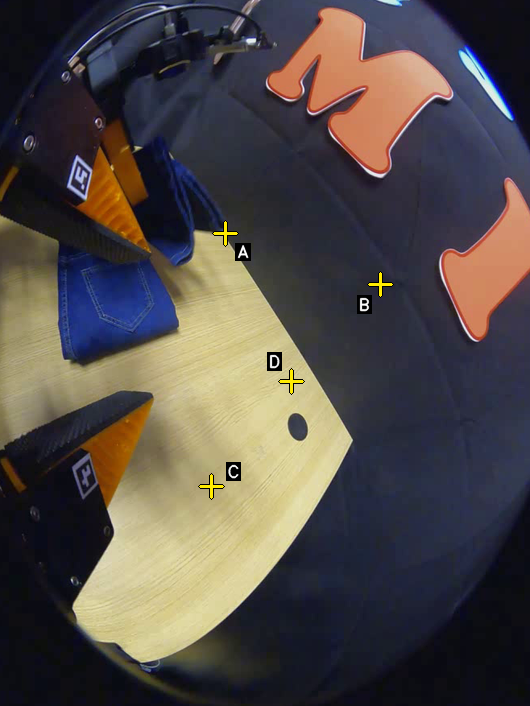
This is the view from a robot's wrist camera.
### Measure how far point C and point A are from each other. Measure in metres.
0.574 meters

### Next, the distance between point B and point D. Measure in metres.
0.274 meters

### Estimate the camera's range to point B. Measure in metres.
0.375 meters

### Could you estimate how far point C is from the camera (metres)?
0.305 meters

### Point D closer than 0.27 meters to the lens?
No

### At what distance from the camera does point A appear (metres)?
0.605 meters

